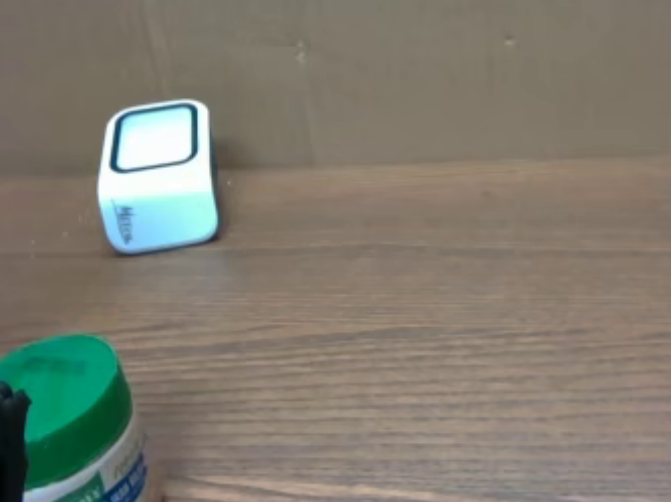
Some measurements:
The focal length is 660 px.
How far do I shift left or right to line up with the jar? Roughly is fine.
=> 11 cm left
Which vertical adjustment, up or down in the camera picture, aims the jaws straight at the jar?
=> down
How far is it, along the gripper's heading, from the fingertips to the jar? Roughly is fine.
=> approx. 11 cm
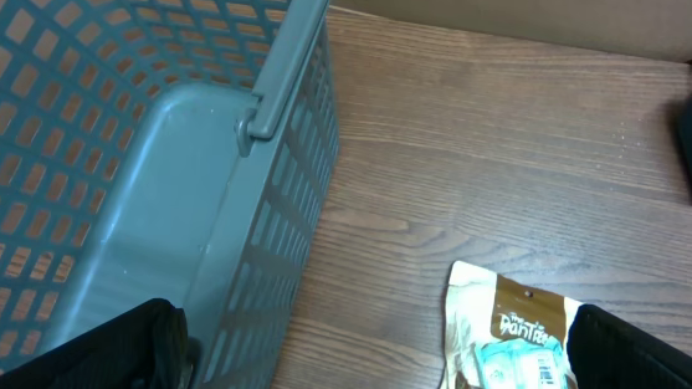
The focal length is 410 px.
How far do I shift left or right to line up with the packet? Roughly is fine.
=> 13 cm right
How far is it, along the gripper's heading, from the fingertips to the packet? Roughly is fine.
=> approx. 21 cm
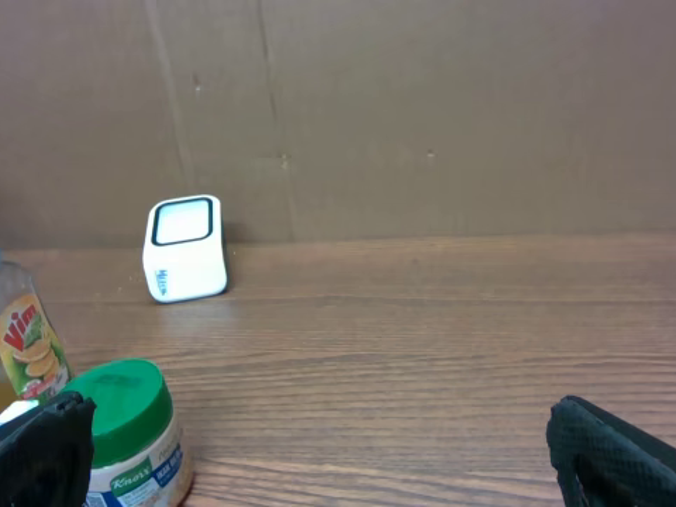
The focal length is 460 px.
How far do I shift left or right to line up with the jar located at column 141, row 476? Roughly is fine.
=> 11 cm left
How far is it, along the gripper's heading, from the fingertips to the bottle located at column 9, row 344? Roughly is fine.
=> approx. 19 cm
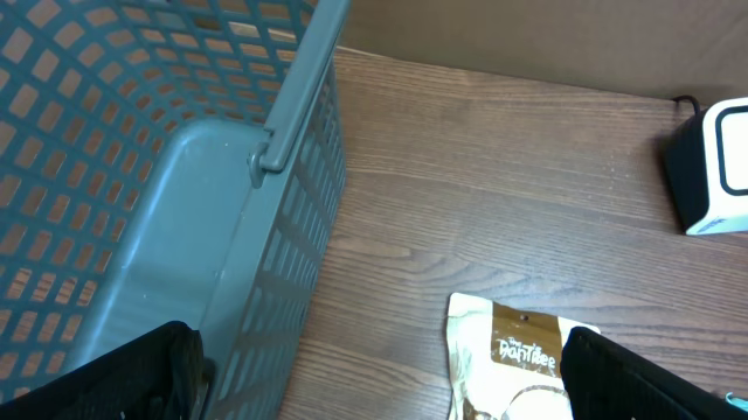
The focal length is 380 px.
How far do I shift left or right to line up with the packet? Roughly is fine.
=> 13 cm right
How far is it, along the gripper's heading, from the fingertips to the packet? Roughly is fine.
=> approx. 21 cm
